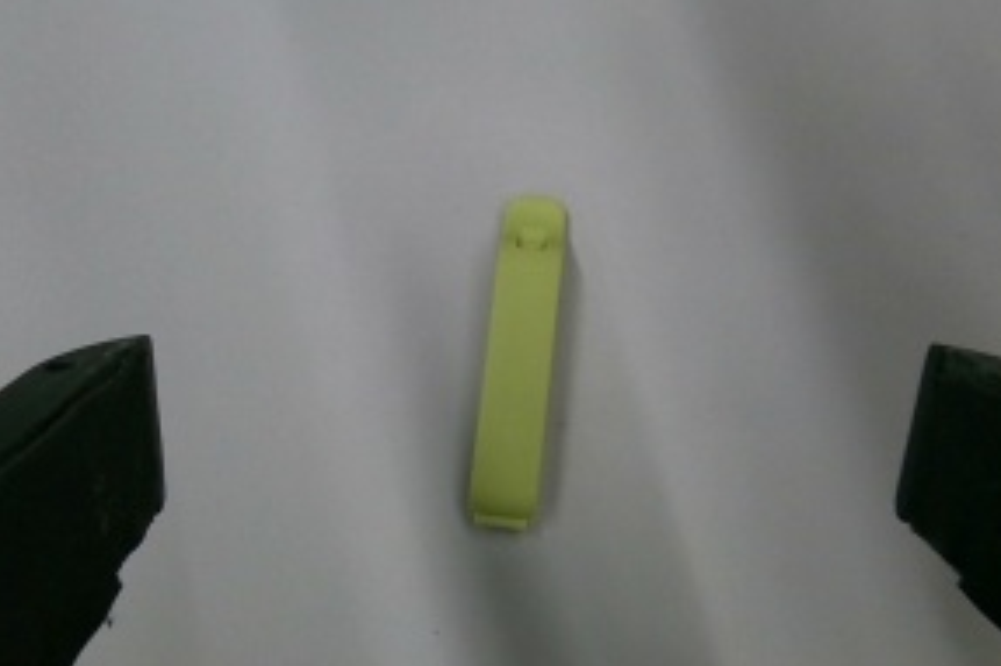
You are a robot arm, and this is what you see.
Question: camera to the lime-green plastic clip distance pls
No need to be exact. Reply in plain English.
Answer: The distance between the lens and the lime-green plastic clip is 16 cm.

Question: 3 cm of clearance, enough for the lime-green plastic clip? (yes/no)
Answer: Yes

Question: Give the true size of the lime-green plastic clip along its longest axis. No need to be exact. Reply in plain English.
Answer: The length of the lime-green plastic clip is about 7 cm.

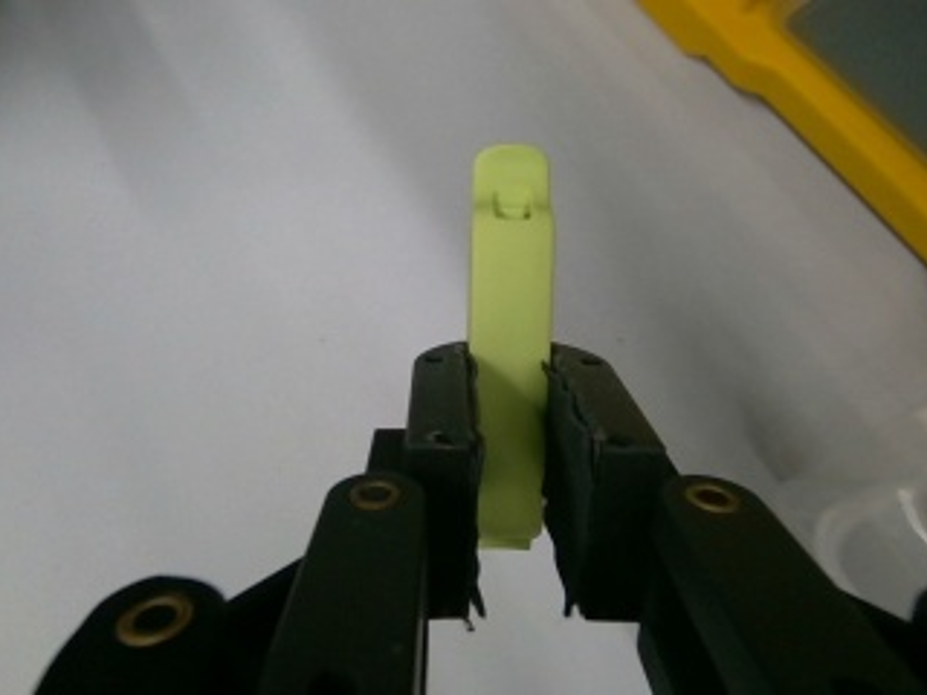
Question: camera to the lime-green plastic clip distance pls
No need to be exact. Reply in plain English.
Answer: The distance between the lens and the lime-green plastic clip is 9 cm.

